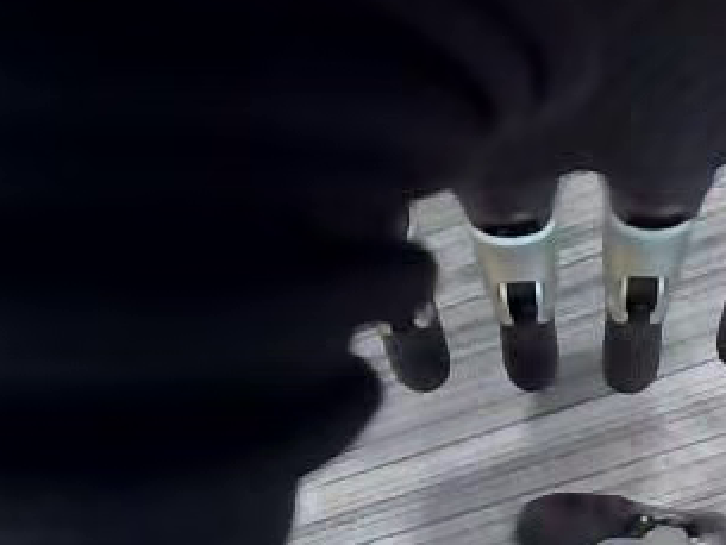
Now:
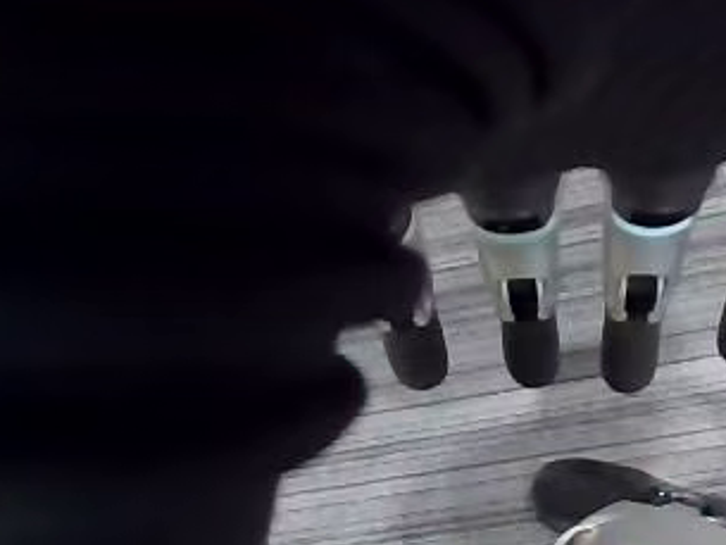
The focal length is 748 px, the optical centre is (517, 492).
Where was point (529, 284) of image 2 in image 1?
on the gripper
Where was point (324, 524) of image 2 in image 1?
out of view
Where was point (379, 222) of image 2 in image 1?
on the gripper
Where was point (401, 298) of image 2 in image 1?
on the gripper
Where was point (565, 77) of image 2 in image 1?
on the gripper
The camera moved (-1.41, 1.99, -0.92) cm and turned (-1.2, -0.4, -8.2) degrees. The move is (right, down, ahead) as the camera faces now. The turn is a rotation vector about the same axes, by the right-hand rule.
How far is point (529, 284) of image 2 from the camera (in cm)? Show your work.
In image 1: it moves with the camera, so can't triangulate
Depth by eye ≈ 18.8 cm
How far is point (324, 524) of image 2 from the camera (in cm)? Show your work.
In image 1: out of view, so can't triangulate
Depth by eye ≈ 67.9 cm
